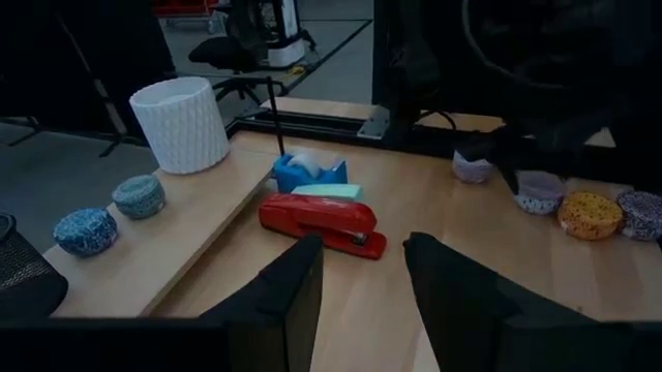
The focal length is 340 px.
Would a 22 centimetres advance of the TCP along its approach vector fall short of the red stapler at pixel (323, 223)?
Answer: yep
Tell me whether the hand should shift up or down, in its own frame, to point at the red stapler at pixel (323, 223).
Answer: down
